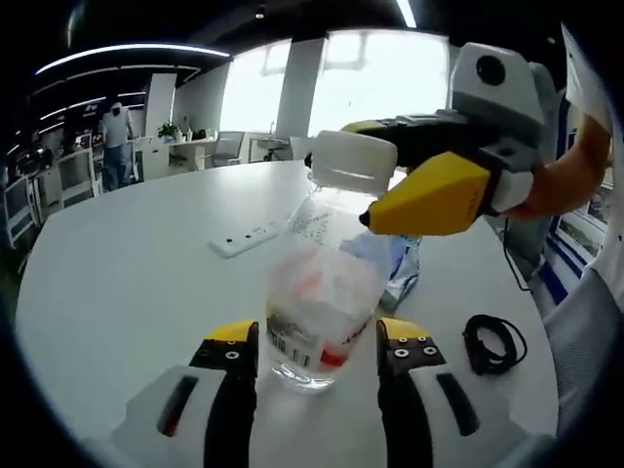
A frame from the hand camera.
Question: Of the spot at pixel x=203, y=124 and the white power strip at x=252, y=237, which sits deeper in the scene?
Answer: The spot at pixel x=203, y=124.

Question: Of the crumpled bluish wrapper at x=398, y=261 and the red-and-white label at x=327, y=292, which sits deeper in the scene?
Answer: The crumpled bluish wrapper.

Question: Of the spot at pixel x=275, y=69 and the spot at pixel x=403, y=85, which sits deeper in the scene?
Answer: The spot at pixel x=275, y=69.

